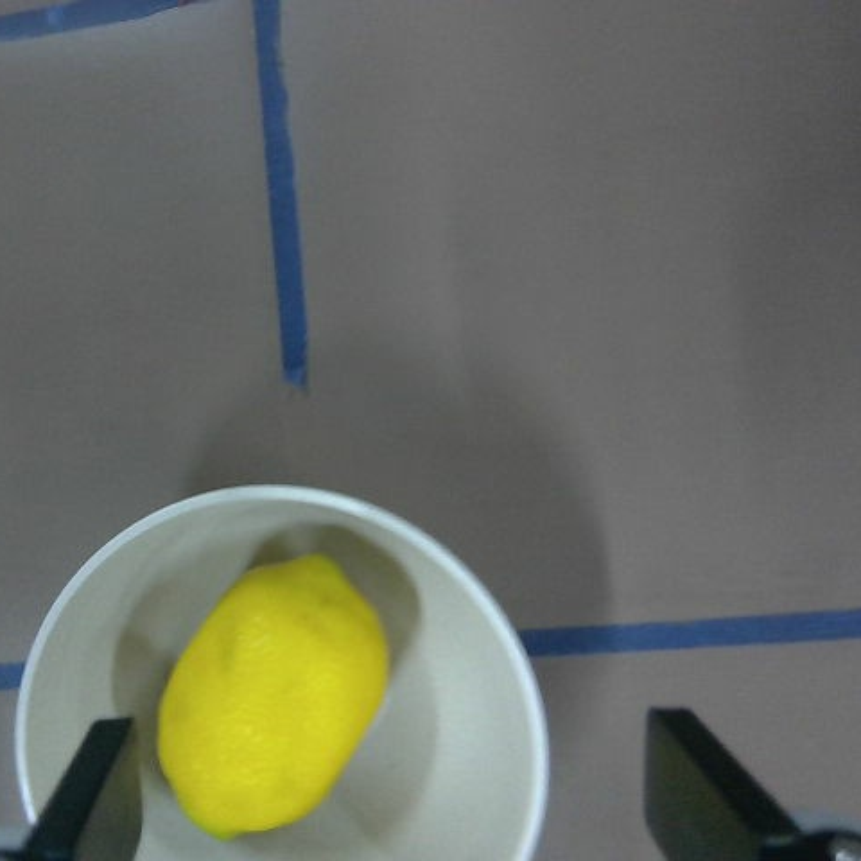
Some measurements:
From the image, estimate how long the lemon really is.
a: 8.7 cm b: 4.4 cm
a: 8.7 cm
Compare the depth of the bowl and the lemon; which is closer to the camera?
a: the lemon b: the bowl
a: the lemon
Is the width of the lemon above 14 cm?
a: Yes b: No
b: No
